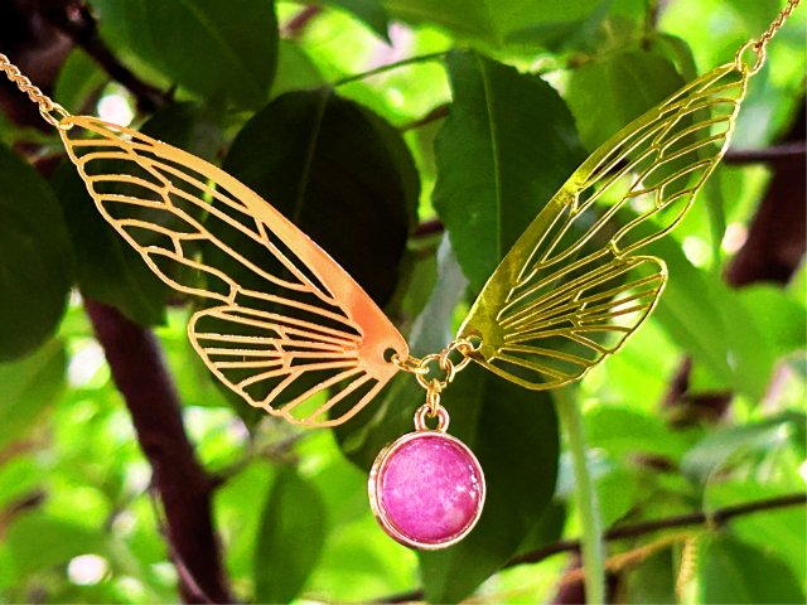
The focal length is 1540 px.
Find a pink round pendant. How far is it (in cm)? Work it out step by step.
Position in the image: (426, 489)
Edge pixels: (411, 432), (443, 547)
Size in pixels = √((443 - 411)² + (547 - 432)²) = 119 px
True size ≈ 1.4 cm
Depth = focal length × true size / size in pixels = 1540 × 1.4 / 119 = 18.1 cm
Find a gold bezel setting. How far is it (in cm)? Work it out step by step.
Position in the image: (378, 485)
Edge pixels: (387, 445), (454, 543)
Size in pixels = √((454 - 387)² + (543 - 445)²) = 119 px
True size ≈ 1.4 cm
Depth = focal length × true size / size in pixels = 1540 × 1.4 / 119 = 18.1 cm
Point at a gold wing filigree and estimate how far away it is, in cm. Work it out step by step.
Position in the image: (270, 293)
Edge pixels: (71, 116), (368, 401)
Size in pixels = √((368 - 71)² + (401 - 116)²) = 412 px
True size ≈ 5.0 cm
Depth = focal length × true size / size in pixels = 1540 × 5.0 / 412 = 18.7 cm
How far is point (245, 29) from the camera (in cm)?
20.0
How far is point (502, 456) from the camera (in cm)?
20.7
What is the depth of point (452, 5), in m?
0.212
